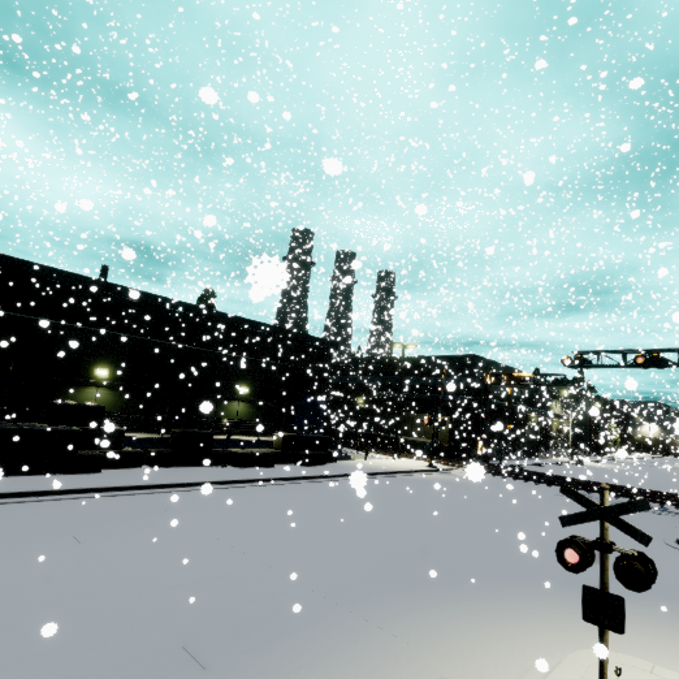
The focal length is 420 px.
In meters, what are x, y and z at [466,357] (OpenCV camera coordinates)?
(13.81, 2.01, 43.99)

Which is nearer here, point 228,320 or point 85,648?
point 85,648

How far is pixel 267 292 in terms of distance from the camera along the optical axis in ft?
5.22

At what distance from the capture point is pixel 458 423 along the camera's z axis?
40.1m

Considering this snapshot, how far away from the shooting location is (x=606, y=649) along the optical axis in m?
4.40

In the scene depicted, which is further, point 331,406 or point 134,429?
point 331,406

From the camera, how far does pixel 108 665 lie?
602 centimetres

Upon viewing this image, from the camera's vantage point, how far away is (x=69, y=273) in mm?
27736

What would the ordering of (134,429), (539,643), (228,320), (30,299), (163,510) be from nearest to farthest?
(539,643), (163,510), (134,429), (30,299), (228,320)

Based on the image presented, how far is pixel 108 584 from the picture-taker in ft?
28.1

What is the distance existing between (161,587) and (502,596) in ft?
24.4

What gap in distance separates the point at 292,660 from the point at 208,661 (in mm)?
1224

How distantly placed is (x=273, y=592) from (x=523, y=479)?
25.6 metres

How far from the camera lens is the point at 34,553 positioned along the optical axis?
389 inches

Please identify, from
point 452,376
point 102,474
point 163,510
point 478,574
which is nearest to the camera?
point 478,574

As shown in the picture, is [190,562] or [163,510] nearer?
[190,562]

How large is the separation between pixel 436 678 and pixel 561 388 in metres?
64.5

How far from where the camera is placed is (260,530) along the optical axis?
12975 millimetres

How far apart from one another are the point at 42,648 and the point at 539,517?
18219 mm

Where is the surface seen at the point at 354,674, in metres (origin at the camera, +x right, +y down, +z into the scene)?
(0.24, 5.00, 6.10)

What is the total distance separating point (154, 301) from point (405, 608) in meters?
28.3

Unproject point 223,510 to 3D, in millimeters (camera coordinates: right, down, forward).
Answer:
(-4053, 6087, 14934)

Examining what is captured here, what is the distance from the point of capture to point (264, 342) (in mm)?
38582
